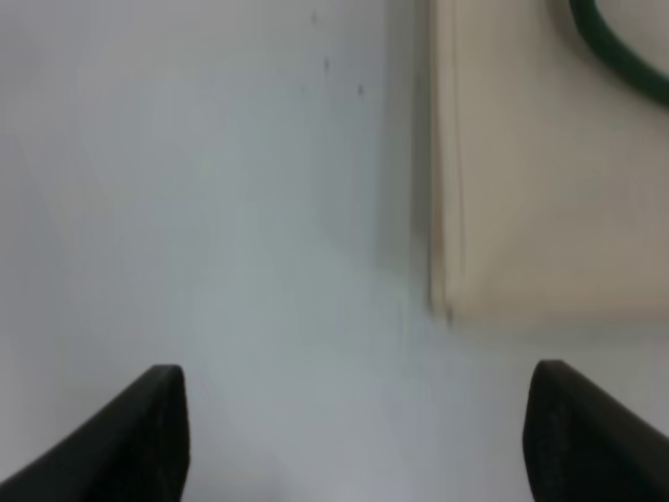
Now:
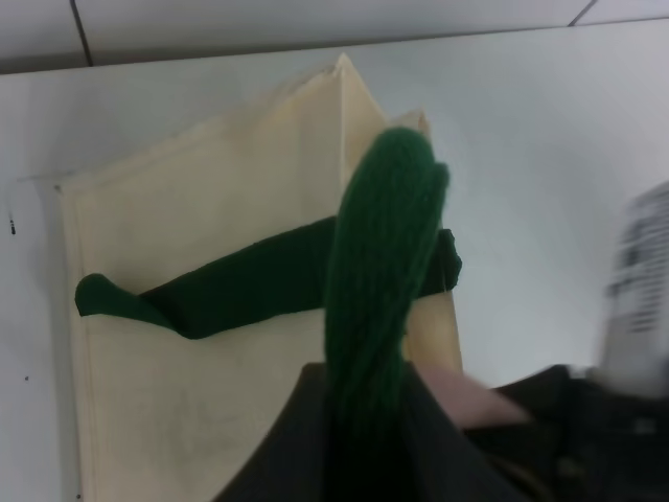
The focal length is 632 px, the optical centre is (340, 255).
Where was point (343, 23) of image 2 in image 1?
out of view
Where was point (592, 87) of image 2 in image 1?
out of view
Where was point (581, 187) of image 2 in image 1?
out of view
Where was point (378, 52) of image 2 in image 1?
out of view
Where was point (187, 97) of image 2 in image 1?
out of view
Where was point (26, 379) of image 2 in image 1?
out of view
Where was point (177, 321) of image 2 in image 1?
out of view
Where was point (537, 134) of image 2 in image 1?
out of view
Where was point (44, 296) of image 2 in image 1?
out of view
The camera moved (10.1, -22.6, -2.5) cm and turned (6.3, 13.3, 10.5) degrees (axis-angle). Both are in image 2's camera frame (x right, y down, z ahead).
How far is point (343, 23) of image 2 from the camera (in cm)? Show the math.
Same point in image 1: out of view, so can't triangulate
Estimated depth ≈ 48.5 cm
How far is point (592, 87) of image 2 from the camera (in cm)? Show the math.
Same point in image 1: out of view, so can't triangulate
Estimated depth ≈ 53.2 cm
